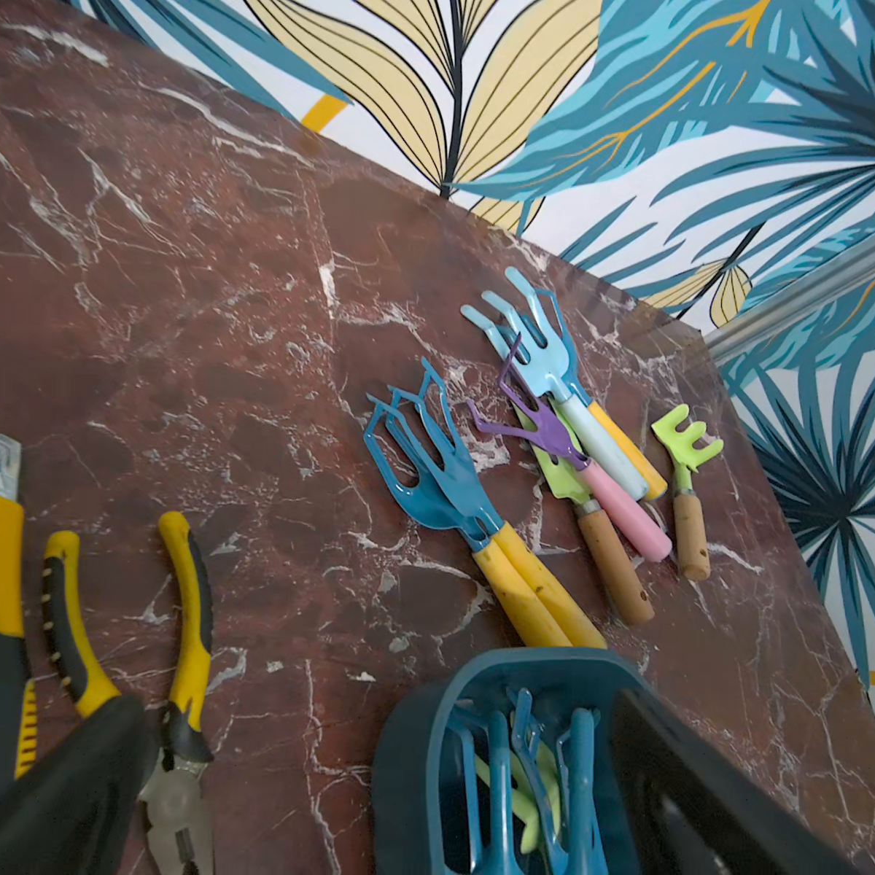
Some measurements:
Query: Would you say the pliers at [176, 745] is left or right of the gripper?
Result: left
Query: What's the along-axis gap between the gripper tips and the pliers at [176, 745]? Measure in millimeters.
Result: 55
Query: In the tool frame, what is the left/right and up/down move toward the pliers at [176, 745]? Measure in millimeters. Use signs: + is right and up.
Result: [-77, -96]
